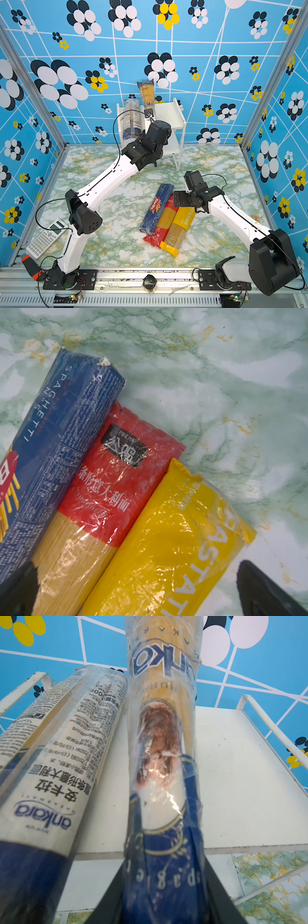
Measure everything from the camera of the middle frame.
Prompt: Which one is the hand closer to, the Barilla pack located at [22, 493] or the yellow-ended bag located at [175, 546]?
Response: yellow-ended bag

Prompt: Relative to the TCP, is the red-ended bag located at [112, 480] off to the right? Return a boolean.
Response: false

Prompt: How far ahead of the fingertips is the red-ended bag located at [112, 480], measured along the gripper's pointing direction (millimetres)? Number only.
Response: 82

